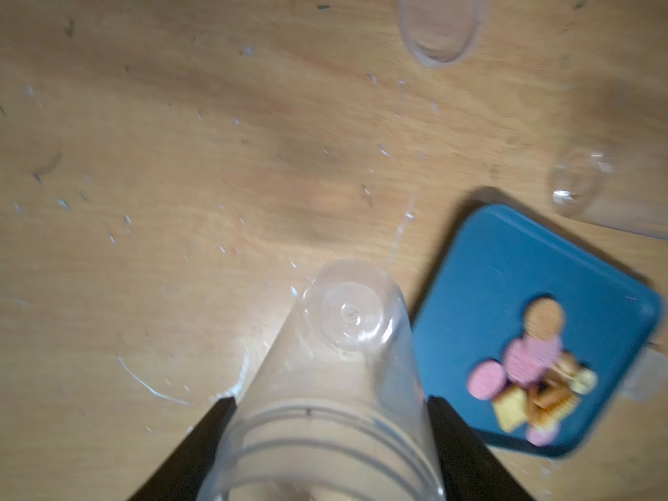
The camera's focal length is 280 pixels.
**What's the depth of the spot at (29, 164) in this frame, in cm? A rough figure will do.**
about 17 centimetres

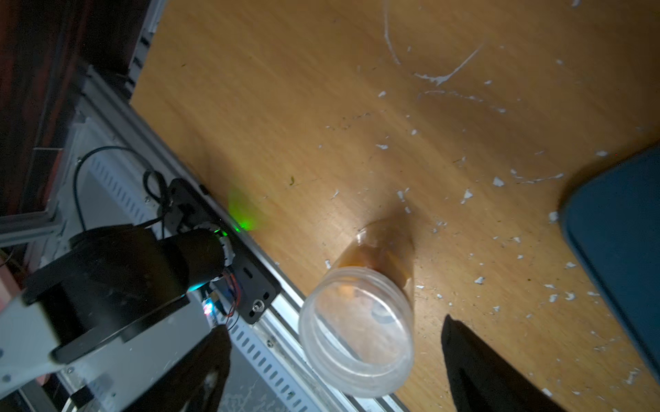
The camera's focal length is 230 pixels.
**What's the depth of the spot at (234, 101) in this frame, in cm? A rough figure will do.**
about 27 centimetres

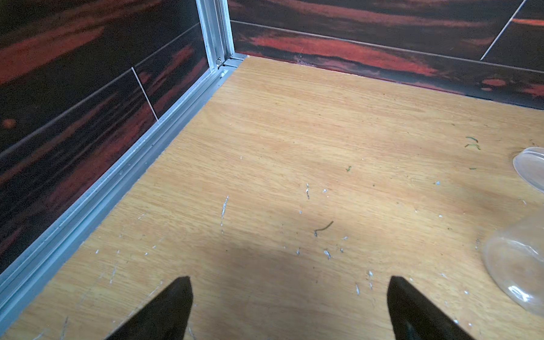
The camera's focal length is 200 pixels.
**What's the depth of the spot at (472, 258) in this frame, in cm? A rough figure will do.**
about 17 centimetres

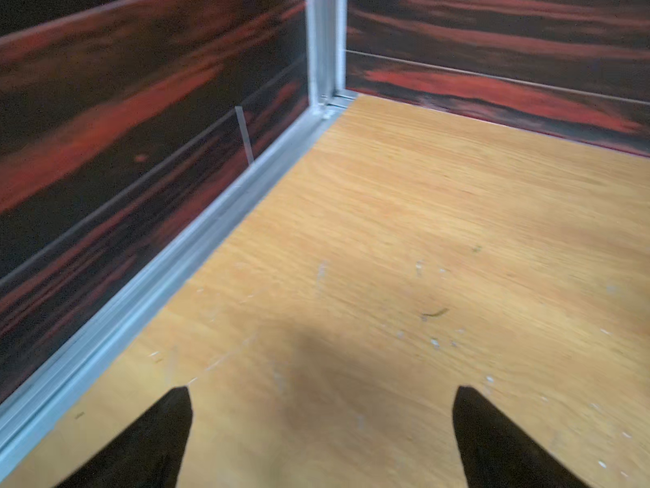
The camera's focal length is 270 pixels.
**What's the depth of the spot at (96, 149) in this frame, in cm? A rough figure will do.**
about 22 centimetres

